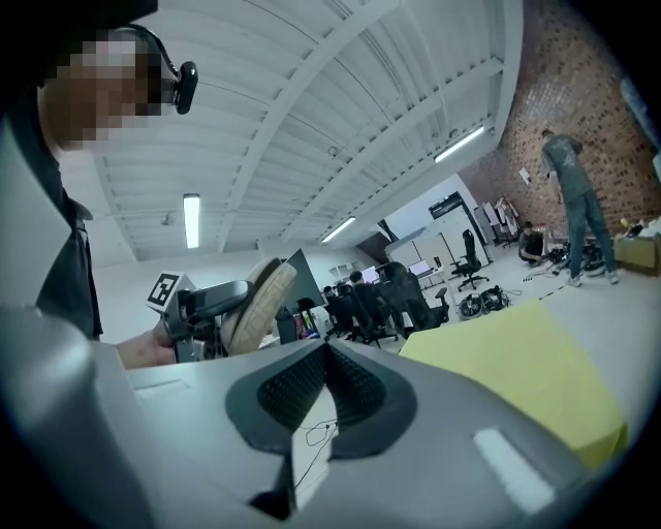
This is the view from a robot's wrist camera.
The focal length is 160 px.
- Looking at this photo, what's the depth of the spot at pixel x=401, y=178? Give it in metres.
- 3.23 meters
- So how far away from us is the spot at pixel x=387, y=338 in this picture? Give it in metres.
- 2.32 meters
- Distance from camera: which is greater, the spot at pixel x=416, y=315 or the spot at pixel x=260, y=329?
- the spot at pixel x=416, y=315
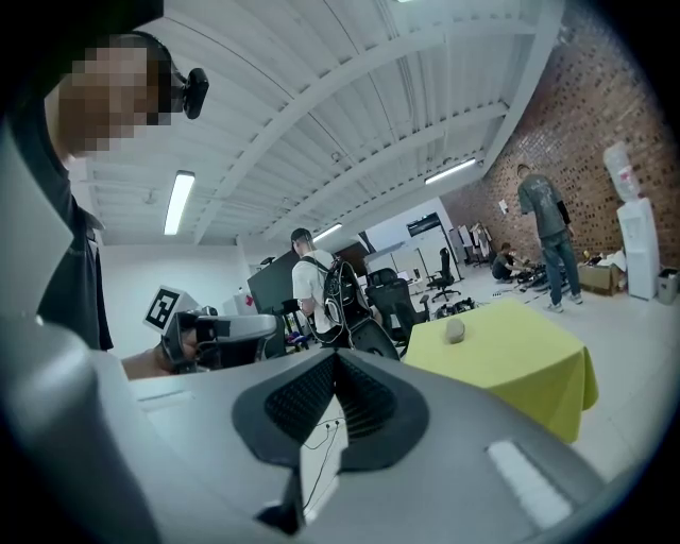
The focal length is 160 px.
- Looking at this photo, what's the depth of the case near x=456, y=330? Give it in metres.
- 0.55 meters
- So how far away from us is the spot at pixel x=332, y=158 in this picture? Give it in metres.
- 2.12 meters
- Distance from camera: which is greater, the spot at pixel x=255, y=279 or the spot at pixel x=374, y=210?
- the spot at pixel x=374, y=210
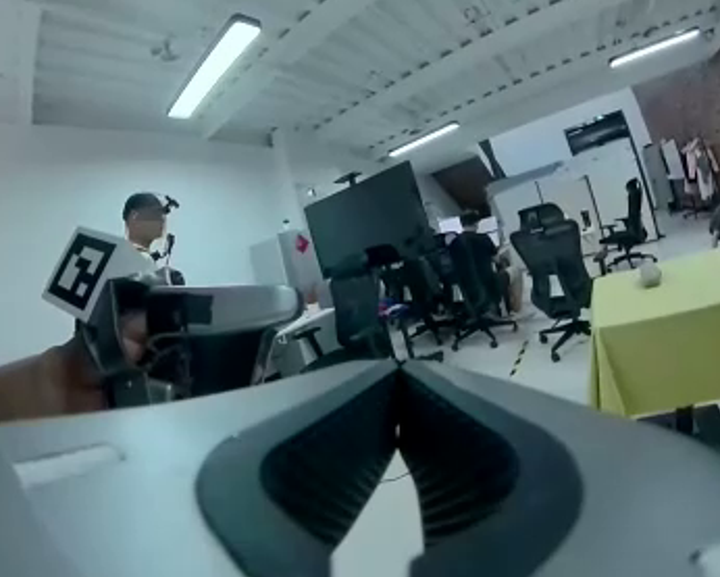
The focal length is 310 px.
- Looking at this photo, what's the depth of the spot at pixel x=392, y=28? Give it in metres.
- 2.00 meters
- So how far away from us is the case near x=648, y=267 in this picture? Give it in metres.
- 0.89 meters
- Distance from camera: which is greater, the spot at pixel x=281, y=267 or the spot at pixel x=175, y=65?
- the spot at pixel x=281, y=267
